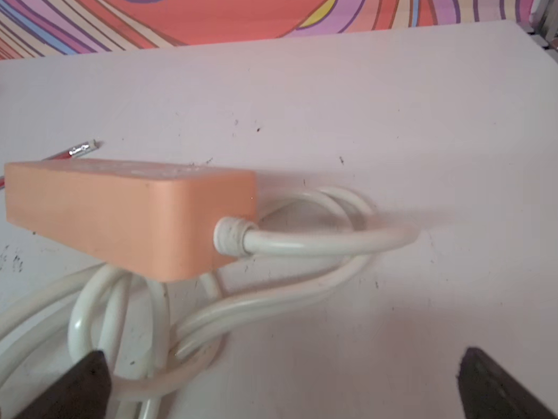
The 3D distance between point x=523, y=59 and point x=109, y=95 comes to 0.38 metres.
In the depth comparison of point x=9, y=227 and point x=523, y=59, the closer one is point x=9, y=227.
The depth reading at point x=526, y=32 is 0.35 metres.
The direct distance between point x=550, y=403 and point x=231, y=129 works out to 0.24 metres.
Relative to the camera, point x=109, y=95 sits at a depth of 0.32 metres.
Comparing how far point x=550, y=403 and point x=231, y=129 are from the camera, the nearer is point x=550, y=403.
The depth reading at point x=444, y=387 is 0.16 metres.
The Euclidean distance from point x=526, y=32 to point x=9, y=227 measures 0.48 metres.
